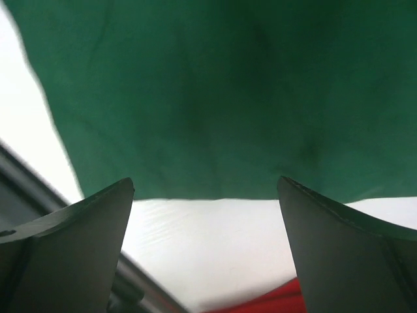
1. Tell me the distance from the camera to point [241, 239].
~9.2 inches
2. In this image, which is closer: point [31, 135] or point [353, 245]?
Point [353, 245]
3. Depth order question: does point [17, 129] come after point [349, 115] going away from the camera?
Yes
4. i need the depth for the green hem at [197, 98]
~6.7 inches
5. Does point [302, 161] or point [390, 80] sit farther from the camera?
Point [302, 161]
6. Please estimate how far point [31, 135] lies from the green hem at [197, 98].
~5.3 inches
